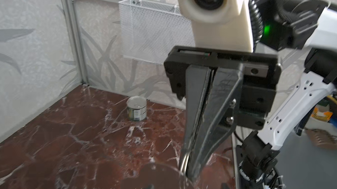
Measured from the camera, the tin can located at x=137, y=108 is six hundred twenty-one millimetres away.
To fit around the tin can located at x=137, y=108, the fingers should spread sixty-nine millimetres.
